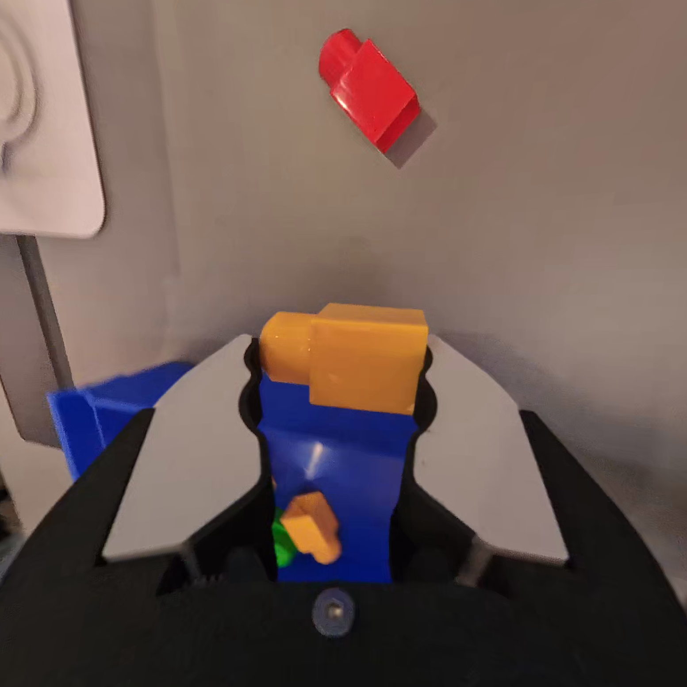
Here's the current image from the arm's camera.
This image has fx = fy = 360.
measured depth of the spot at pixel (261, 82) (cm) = 24.4
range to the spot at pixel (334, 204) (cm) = 25.2
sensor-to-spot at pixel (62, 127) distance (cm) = 29.0
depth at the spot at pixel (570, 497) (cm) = 6.8
